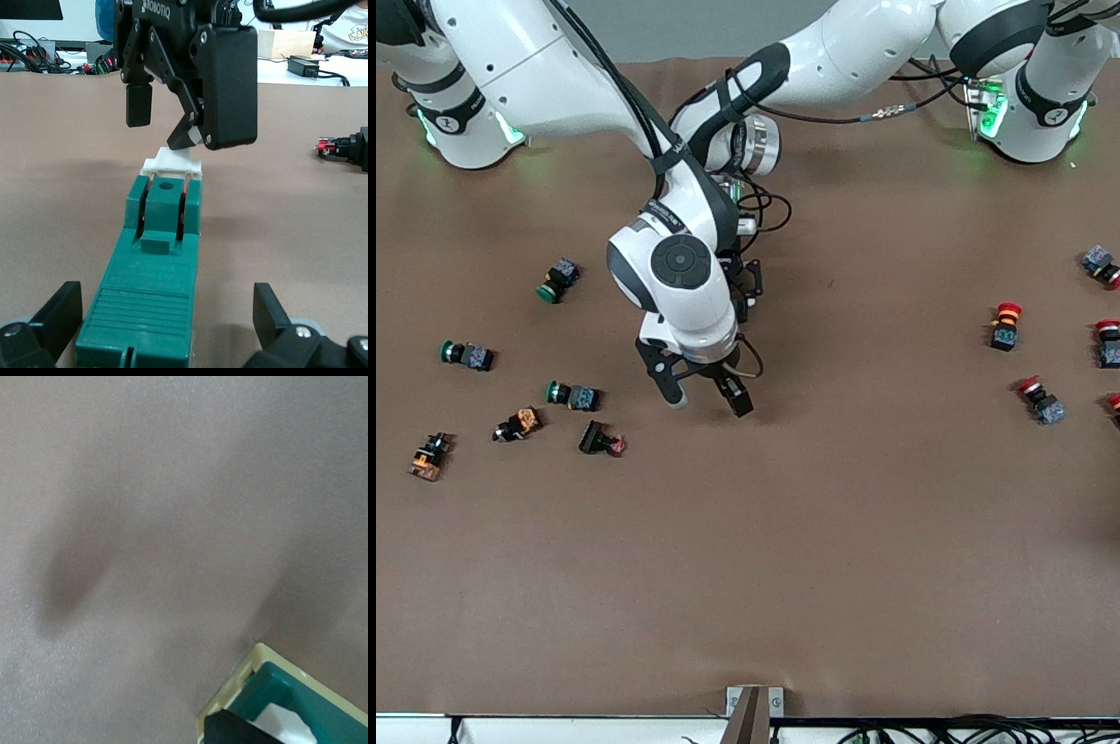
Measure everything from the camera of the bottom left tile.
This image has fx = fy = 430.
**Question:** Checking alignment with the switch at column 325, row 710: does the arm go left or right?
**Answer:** right

